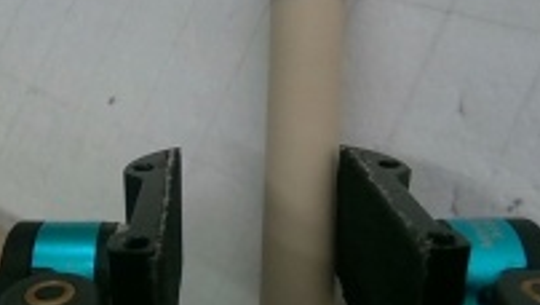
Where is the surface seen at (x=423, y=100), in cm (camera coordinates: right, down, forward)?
(3.0, -1.0, 11.9)

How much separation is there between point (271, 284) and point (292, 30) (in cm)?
4.4

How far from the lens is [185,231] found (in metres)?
0.129

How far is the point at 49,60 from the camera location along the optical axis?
0.158 metres

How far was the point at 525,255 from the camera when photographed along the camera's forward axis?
7.6 centimetres

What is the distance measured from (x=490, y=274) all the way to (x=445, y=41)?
0.196 feet

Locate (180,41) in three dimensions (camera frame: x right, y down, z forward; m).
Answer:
(-0.023, -0.027, 0.144)

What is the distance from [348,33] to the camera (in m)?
0.129

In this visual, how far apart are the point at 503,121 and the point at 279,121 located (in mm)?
43

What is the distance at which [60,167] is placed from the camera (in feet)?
0.480

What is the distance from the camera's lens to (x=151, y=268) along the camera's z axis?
68 millimetres

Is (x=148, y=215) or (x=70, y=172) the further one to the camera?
(x=70, y=172)

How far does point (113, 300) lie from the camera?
70 mm

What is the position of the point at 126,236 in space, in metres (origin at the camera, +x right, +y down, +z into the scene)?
(-0.018, 0.011, 0.071)

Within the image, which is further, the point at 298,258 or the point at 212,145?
the point at 212,145

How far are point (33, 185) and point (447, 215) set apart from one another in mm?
102

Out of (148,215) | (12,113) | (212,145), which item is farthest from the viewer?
(12,113)

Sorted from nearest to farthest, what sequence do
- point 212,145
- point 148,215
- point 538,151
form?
point 148,215 → point 538,151 → point 212,145

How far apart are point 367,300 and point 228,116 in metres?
0.062

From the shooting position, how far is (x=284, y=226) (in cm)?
9.5

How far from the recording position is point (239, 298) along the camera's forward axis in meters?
0.120

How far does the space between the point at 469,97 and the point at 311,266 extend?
48 millimetres

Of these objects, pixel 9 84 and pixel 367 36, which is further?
pixel 9 84
